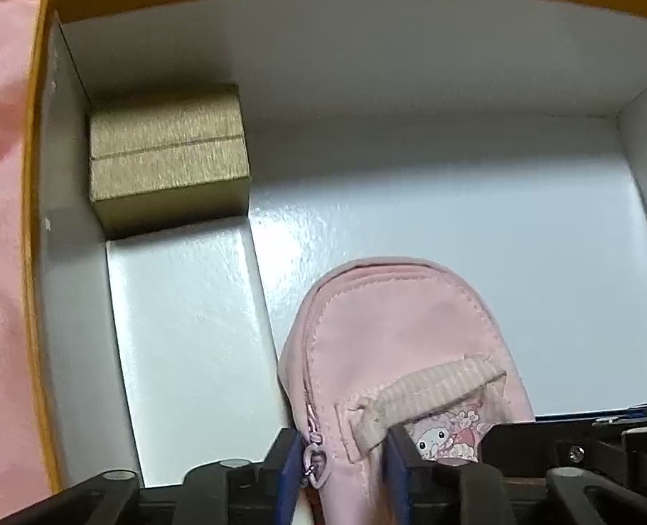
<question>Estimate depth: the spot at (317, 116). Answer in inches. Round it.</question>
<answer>10 inches</answer>
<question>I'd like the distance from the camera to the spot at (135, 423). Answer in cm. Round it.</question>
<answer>18 centimeters</answer>
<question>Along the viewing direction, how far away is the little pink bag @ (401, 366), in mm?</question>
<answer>171 millimeters</answer>
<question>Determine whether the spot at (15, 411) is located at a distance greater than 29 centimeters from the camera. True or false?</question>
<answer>False</answer>
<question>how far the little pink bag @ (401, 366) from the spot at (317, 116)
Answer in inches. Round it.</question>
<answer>5 inches</answer>
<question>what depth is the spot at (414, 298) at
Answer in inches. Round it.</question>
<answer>7 inches</answer>
